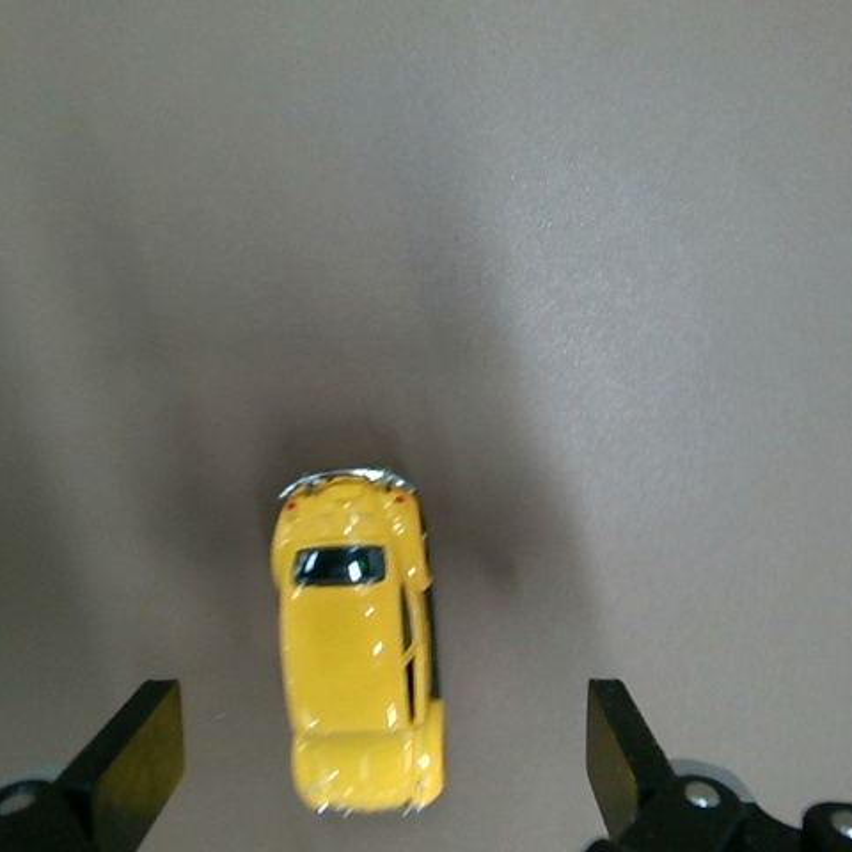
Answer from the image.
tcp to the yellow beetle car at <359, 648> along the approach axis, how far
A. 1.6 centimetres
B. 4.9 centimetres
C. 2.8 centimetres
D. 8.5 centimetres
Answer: C
